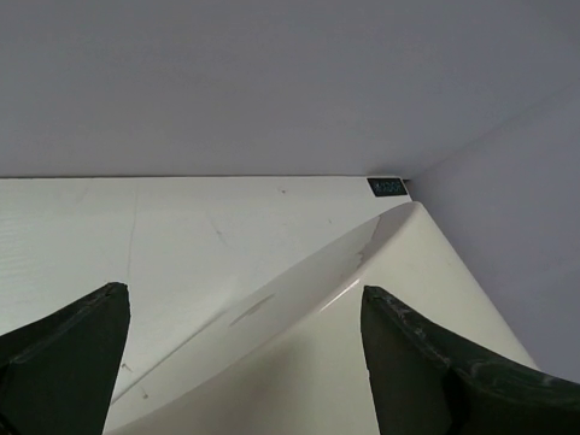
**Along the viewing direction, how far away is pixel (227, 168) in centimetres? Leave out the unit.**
51.6

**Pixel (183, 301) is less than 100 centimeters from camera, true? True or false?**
true

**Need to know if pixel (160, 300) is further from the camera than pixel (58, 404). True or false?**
true

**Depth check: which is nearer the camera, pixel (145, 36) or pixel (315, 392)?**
pixel (315, 392)

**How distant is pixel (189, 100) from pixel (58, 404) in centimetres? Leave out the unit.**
30.4

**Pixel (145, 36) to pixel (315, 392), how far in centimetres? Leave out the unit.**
22.7

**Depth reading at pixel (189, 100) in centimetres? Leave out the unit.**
36.8

